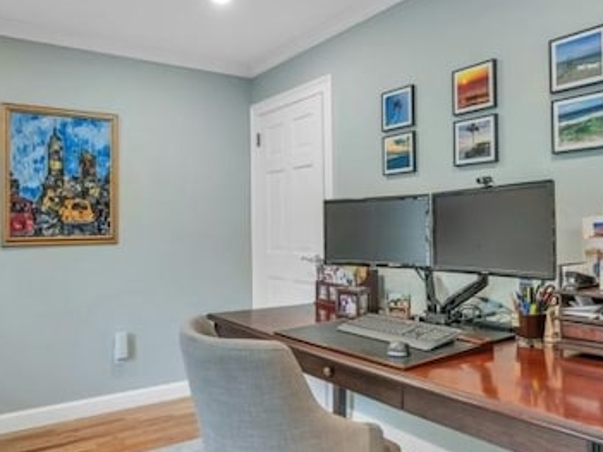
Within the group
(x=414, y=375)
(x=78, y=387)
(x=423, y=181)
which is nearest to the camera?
(x=414, y=375)

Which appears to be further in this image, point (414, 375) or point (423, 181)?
point (423, 181)

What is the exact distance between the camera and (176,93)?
3556 mm

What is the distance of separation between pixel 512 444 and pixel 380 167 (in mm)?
1791

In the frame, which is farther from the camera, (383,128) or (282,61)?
(282,61)

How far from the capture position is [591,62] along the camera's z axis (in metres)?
2.00

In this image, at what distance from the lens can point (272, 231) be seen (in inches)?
146

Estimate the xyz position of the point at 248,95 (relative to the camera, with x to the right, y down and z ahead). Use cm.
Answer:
(-41, -97, 389)

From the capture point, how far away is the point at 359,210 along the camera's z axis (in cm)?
252

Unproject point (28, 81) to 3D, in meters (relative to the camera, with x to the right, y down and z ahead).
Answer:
(-1.61, -0.85, 2.98)

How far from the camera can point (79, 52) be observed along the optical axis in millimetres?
3162

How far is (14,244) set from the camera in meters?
2.93

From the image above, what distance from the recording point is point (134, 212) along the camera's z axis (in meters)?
3.38

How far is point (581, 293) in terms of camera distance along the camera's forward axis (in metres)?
1.70

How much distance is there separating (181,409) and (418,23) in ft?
8.60

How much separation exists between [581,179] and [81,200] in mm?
2627

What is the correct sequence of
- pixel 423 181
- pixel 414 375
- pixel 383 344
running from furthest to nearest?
1. pixel 423 181
2. pixel 383 344
3. pixel 414 375

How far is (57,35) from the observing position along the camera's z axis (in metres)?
3.04

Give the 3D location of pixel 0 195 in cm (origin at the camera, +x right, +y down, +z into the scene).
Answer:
(-173, -18, 289)

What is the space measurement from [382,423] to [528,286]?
1339mm

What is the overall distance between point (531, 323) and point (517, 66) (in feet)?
3.47

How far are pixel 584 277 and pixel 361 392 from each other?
82 centimetres
